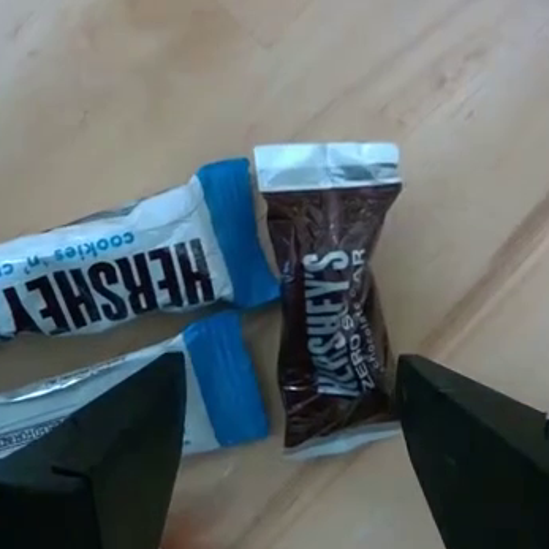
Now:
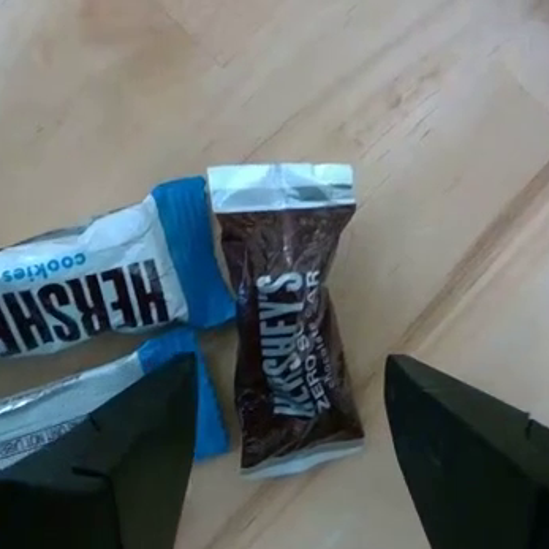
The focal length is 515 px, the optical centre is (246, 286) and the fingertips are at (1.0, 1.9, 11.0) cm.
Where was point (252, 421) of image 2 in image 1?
[296, 401]
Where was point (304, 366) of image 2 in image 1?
[348, 345]
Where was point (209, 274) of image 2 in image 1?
[253, 254]
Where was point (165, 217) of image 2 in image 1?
[210, 197]
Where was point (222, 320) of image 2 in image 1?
[266, 300]
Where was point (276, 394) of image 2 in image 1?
[320, 373]
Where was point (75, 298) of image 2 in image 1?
[123, 276]
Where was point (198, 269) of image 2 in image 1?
[242, 249]
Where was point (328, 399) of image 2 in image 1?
[372, 379]
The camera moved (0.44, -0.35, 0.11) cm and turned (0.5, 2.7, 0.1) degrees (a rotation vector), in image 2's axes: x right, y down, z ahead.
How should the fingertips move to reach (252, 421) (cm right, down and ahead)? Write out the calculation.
In image 1: (296, 401)
Lens distortion: small
Without the rotation = (296, 401) rotated by (-0.5, -2.7, -0.1) degrees = (272, 405)
Shift in x = 272 - 252 = 20 px
Pixels from centre = 272 - 246 = 26 px
Depth = (focal length * move right - pixels from centre * move ahead) / shift = (515 * 0.44 - 26 * 0.11) / 20 = (226.6 - 2.86) / 20 = 223.74 / 20 = 11.2 cm
Right of the camera = (x - centre x) * depth / focal length = (252 - 246) * 11.2 / 515 = 0.1 cm
Down from the camera = (y - centre y) * depth / focal length = (421 - 286) * 11.2 / 515 = 2.9 cm
From the fingertips = (right, down, depth) - fingertips = (0.1, 2.9, 11.2) - (1.0, 1.9, 11.0) = (-0.9, 1.0, 0.2) cm
Between the fingers? maybe
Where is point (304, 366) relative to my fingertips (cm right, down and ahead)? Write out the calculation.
In image 1: (348, 345)
Lens distortion: small
Without the rotation = (348, 345) rotated by (-0.5, -2.7, -0.1) degrees = (323, 349)
Shift in x = 323 - 304 = 19 px
Pixels from centre = 323 - 246 = 77 px
Depth = (focal length * move right - pixels from centre * move ahead) / shift = (515 * 0.44 - 77 * 0.11) / 19 = (226.6 - 8.47) / 19 = 218.13 / 19 = 11.5 cm
Right of the camera = (x - centre x) * depth / focal length = (304 - 246) * 11.5 / 515 = 1.3 cm
Down from the camera = (y - centre y) * depth / focal length = (366 - 286) * 11.5 / 515 = 1.8 cm
From the fingertips = (right, down, depth) - fingertips = (1.3, 1.8, 11.5) - (1.0, 1.9, 11.0) = (0.3, -0.1, 0.5) cm
Between the fingers? maybe
